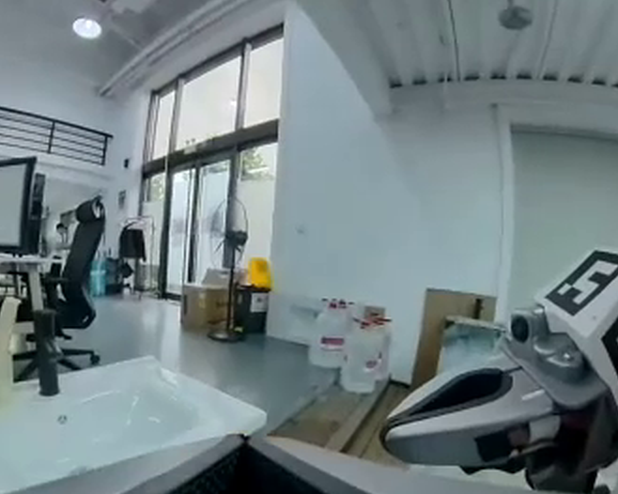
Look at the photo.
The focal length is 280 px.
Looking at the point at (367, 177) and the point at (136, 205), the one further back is the point at (136, 205).
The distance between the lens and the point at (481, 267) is 2.34m.
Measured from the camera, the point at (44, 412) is 0.30m away.
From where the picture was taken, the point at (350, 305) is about 2.35m away.
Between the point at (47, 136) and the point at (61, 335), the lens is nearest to the point at (61, 335).
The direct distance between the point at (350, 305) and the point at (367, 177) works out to 1.26m.
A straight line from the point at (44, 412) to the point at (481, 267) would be 2.80m long.
